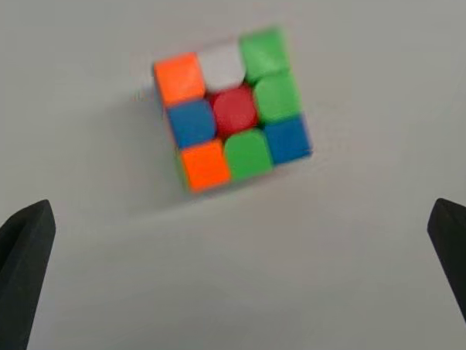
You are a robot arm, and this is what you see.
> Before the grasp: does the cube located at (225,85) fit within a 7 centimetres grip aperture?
Yes
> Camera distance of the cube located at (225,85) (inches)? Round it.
8
